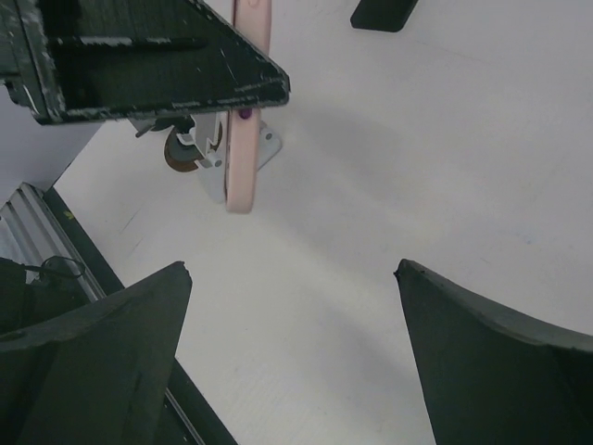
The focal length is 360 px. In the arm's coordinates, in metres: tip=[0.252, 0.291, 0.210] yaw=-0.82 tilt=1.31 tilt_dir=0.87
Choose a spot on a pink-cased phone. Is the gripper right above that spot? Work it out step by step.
Pink-cased phone: at (252, 14)
Going straight down, the gripper lands at: (385, 328)
Gap right in the picture ≈ 0.006 m (measured in the arm's xy plane; from this camera angle, the point appears left of the landing spot)
Gap up in the picture ≈ 0.083 m
Picture right, in the arm's axes = (cos(yaw), sin(yaw)) = (cos(-0.82), sin(-0.82)) = (0.682, -0.731)
Picture up, in the arm's axes = (-sin(yaw), cos(yaw)) = (0.731, 0.682)
Move = gap right × picture right + gap up × picture up = 0.006 × (0.682, -0.731) + 0.083 × (0.731, 0.682) = (0.065, 0.052) m
New position = tip + move = (0.252, 0.291) + (0.065, 0.052) = (0.317, 0.343) m
Distance to move = √(0.065² + 0.052²) = 0.083 m
Lined up (within 0.02 m)? 0.083 ≥ 0.02, so no
